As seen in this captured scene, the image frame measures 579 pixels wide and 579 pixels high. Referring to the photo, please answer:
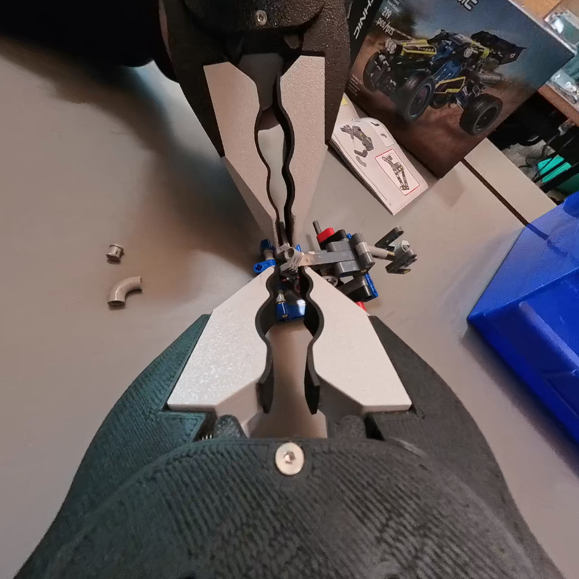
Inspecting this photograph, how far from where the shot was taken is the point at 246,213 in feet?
0.653

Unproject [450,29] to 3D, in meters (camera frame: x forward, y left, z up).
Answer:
(0.253, -0.168, 0.271)

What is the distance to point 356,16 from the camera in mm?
296

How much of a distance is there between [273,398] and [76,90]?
0.277m

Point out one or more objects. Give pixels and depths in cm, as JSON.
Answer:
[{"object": "instruction booklet", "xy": [379, 162], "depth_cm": 29.2}]

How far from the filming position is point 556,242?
22.7 cm

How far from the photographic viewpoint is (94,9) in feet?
0.581

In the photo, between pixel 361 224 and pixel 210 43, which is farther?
pixel 361 224

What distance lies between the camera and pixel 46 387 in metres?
0.114

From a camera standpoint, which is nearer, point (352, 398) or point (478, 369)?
point (352, 398)

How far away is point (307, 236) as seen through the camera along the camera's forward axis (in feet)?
0.688

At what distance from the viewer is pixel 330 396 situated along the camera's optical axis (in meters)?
0.069

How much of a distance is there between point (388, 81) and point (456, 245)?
8.85 inches

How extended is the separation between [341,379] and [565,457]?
282 millimetres

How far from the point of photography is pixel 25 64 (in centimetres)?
18.5

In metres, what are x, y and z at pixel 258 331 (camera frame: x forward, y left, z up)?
(0.087, 0.011, -0.015)

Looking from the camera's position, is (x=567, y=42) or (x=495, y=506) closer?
(x=495, y=506)

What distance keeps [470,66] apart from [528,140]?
163.9 centimetres
